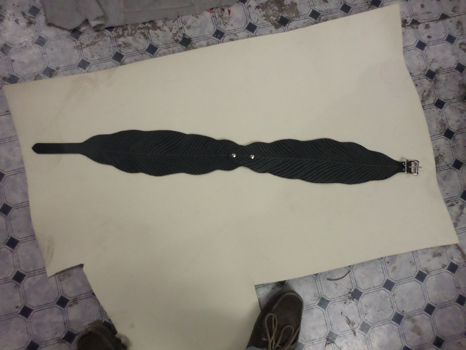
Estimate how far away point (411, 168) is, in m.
1.01
